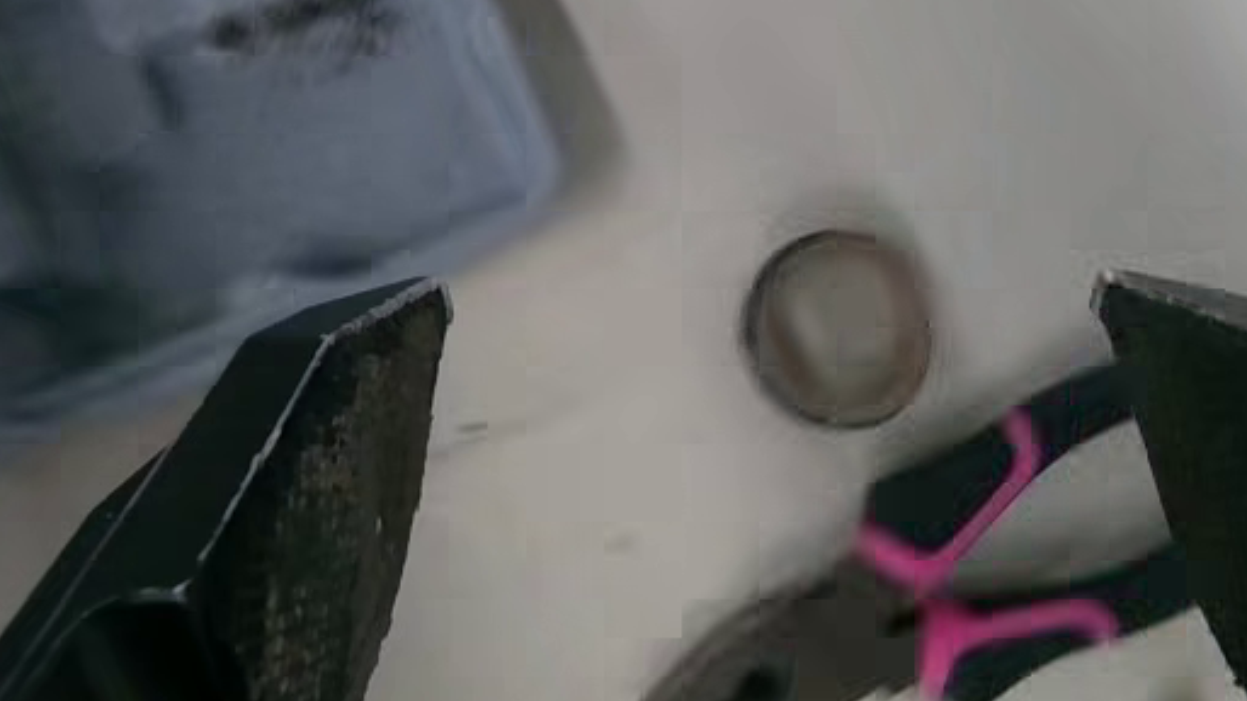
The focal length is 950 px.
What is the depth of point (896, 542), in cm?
20.1
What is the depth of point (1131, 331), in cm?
9.6
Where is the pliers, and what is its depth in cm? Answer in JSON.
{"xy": [947, 614], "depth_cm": 19.8}
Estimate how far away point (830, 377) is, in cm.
21.1
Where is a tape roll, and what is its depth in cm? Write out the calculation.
Position in the image: (838, 326)
Edges: (823, 231), (848, 431)
Size in pixels = √((848 - 823)² + (431 - 231)²) = 202 px
Physical size ≈ 4.5 cm
Distance from the camera = focal length · physical size / size in pixels = 950 · 4.5 / 202 = 21.2 cm
